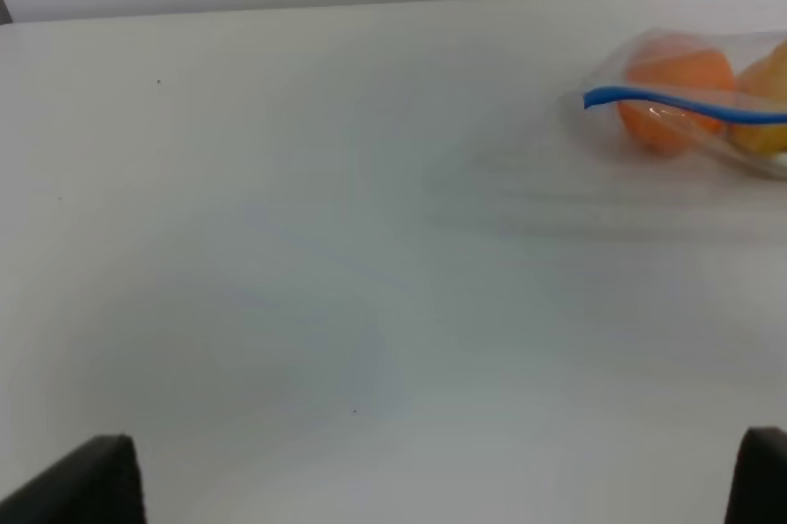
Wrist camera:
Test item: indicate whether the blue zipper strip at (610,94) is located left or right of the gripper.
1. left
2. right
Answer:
2. right
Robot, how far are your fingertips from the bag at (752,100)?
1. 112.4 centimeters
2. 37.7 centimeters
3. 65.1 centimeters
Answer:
2. 37.7 centimeters
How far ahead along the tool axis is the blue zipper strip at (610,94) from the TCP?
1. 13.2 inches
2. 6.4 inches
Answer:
1. 13.2 inches
